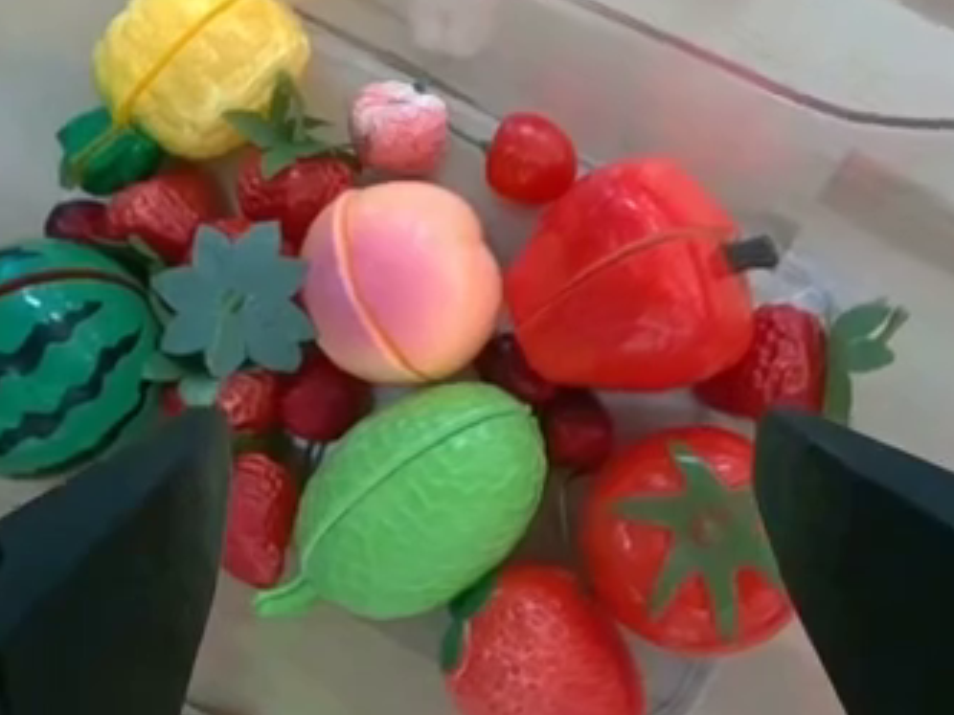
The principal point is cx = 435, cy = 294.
**What translation vector, in mm, points from the camera to the striped melon? Axes: x right, y down, z forward.**
(-95, 17, 222)

**Where is the red pepper located with respect to the camera? Answer as x, y, z in mm, with axes x right, y down, z forward.**
(47, -3, 220)

